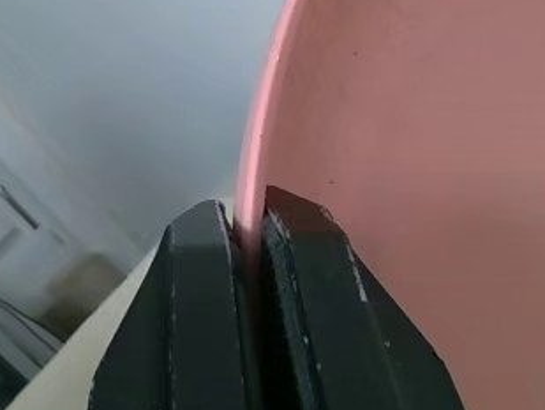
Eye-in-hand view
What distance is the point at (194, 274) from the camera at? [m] 0.073 m
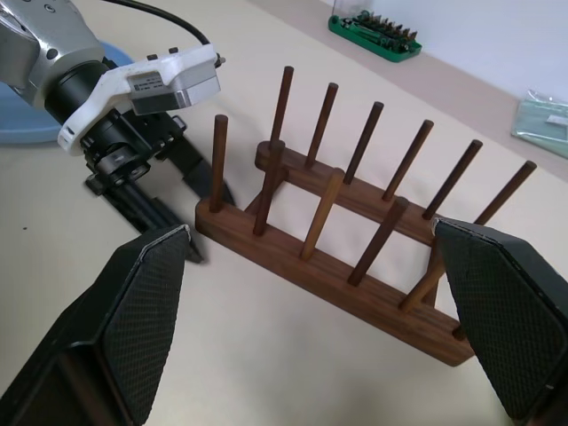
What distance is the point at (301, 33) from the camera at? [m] 0.594 m
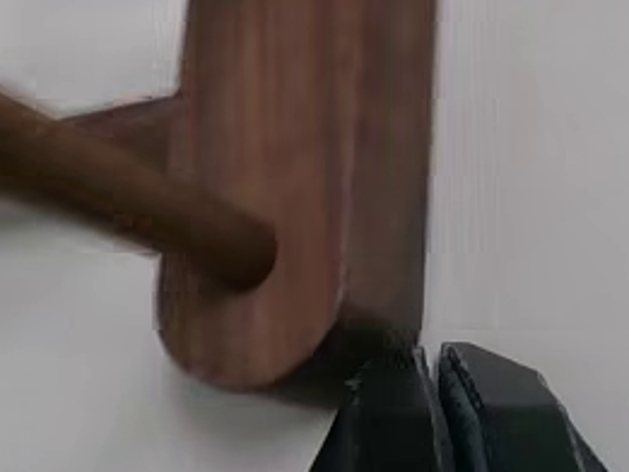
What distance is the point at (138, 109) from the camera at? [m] 0.122 m
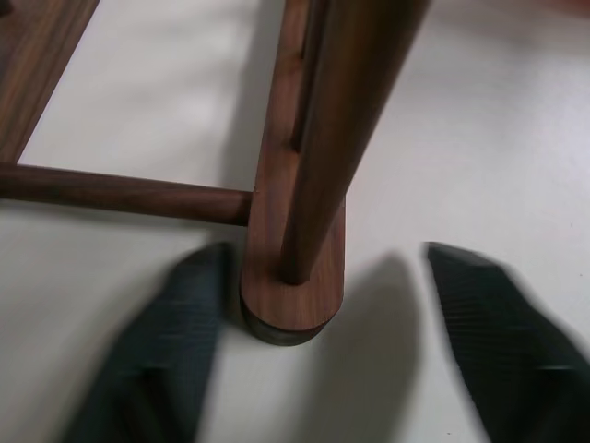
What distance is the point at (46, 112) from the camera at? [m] 0.120 m
